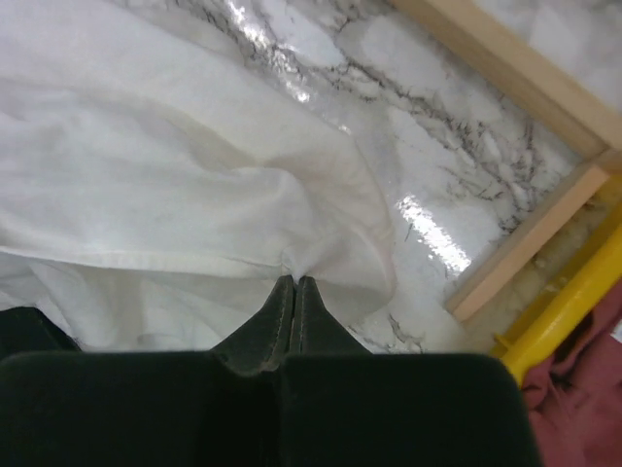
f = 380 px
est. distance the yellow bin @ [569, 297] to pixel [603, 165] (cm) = 8.6
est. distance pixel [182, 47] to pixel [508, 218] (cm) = 22.6
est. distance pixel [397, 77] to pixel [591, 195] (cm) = 14.2
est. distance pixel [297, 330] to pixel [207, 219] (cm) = 10.1
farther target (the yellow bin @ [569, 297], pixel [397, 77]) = pixel [397, 77]
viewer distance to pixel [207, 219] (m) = 0.177
